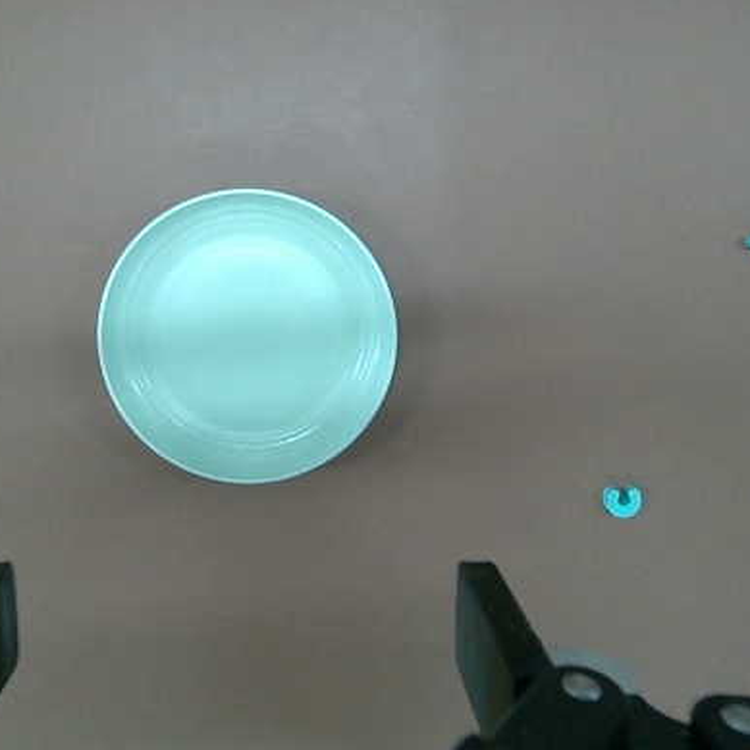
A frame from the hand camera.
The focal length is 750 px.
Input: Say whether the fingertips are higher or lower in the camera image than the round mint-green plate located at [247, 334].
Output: lower
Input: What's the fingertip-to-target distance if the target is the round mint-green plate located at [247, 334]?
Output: 0.354 m
